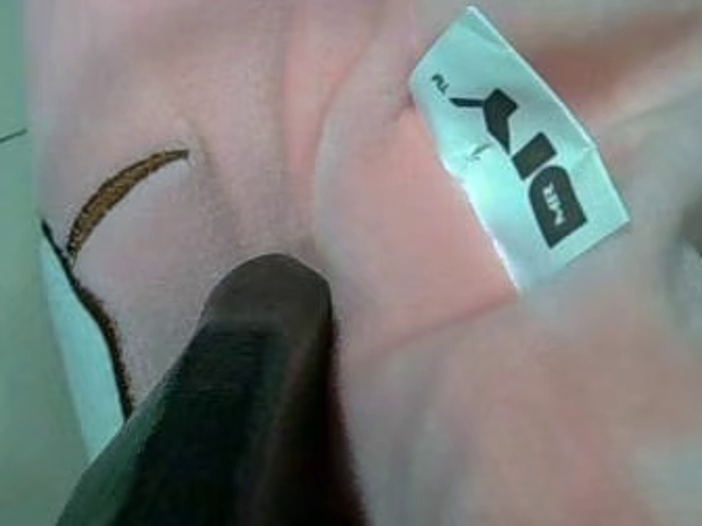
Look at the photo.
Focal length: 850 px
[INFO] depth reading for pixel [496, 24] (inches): 4.1
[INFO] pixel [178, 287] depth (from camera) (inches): 4.2
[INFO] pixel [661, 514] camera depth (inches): 2.4
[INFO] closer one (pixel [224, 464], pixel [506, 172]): pixel [224, 464]
